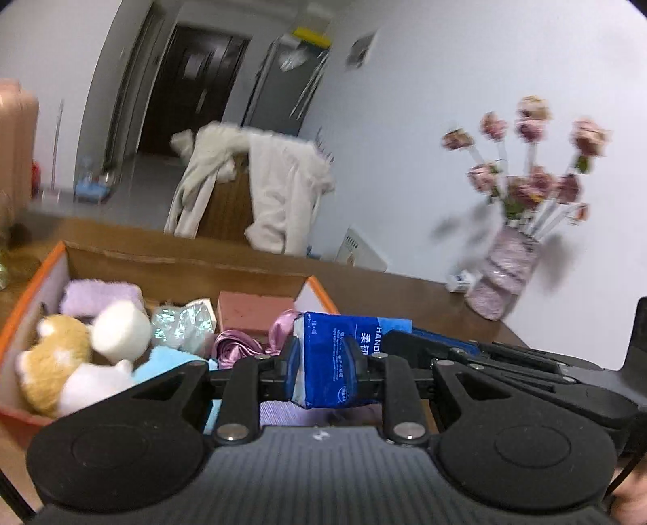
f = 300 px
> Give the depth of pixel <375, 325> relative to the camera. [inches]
6.6 in
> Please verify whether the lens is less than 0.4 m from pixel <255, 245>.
no
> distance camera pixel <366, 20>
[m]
1.809 m
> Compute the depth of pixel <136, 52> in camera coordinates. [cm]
225.7 cm
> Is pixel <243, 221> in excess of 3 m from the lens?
no
